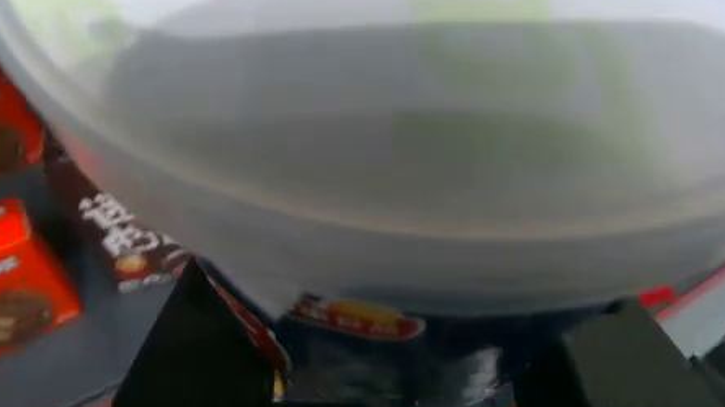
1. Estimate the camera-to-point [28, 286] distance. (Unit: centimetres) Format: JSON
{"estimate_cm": 34.3}
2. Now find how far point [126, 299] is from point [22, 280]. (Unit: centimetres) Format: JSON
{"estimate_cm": 8.3}
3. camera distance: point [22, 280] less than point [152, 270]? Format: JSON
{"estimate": true}
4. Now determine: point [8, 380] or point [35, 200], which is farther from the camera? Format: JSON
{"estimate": "point [35, 200]"}
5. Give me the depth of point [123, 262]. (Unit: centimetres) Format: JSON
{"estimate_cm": 37.6}
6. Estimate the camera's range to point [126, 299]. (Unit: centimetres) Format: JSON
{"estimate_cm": 40.6}
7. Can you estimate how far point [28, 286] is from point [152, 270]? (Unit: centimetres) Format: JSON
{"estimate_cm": 8.1}
